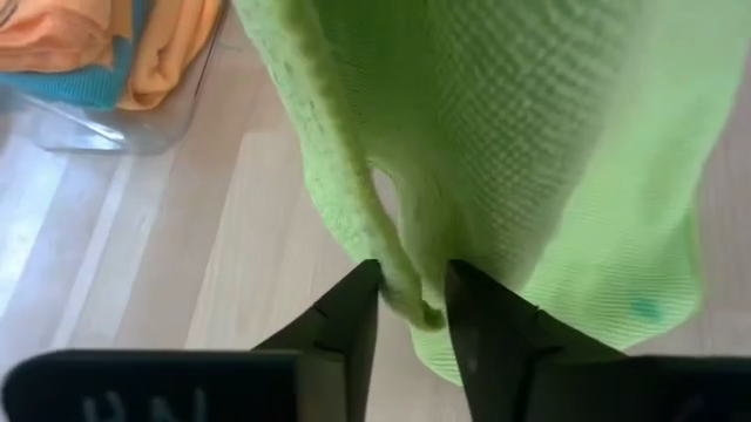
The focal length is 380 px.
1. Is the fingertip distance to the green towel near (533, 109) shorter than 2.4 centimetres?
No.
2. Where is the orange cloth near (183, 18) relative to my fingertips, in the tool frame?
Left by 14.1 centimetres, up by 9.4 centimetres and forward by 18.3 centimetres.
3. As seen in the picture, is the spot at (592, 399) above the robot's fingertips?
No.
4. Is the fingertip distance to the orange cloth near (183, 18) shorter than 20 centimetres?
No.
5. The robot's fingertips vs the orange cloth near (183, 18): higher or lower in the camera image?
Lower.
